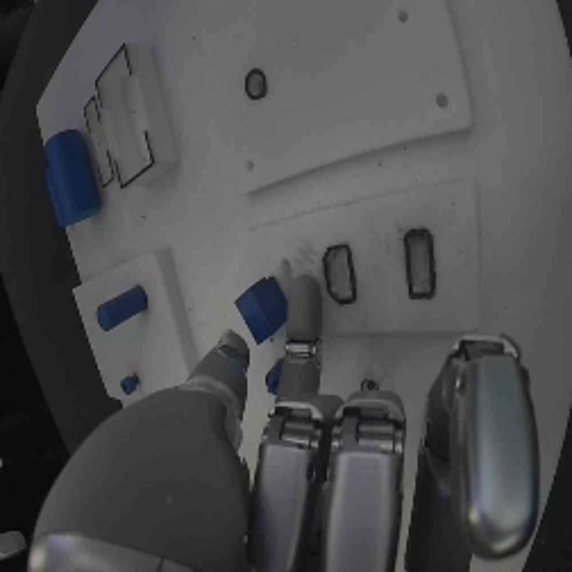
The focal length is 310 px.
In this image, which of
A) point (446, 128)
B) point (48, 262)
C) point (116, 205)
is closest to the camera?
point (446, 128)

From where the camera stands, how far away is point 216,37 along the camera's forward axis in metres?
0.149

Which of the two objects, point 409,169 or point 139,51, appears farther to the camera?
point 139,51

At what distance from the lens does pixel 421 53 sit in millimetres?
111

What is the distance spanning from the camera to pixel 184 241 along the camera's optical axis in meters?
0.204

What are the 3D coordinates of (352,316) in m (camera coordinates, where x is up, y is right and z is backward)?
(-0.011, 0.033, -0.154)

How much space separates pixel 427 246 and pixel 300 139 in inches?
2.66

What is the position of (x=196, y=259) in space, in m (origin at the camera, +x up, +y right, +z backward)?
(0.015, -0.059, -0.204)

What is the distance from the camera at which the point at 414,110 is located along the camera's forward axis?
0.118 metres

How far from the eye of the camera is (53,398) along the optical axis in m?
0.456

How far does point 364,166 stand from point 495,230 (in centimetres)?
6.2

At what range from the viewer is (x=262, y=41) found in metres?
0.139

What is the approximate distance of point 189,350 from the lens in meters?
0.221

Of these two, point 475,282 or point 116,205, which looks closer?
point 475,282

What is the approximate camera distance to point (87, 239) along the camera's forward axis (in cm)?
25.9

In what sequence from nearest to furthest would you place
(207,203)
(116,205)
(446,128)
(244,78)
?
1. (446,128)
2. (244,78)
3. (207,203)
4. (116,205)

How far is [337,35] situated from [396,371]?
130mm

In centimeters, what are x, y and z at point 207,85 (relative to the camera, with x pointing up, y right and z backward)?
(9.4, -4.1, -16.7)

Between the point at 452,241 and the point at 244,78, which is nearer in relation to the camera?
the point at 452,241

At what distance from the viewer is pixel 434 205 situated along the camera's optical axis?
12.3cm

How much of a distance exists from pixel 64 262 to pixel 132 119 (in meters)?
0.212

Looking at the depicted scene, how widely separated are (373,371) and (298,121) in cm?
10.7

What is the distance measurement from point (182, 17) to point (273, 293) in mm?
145
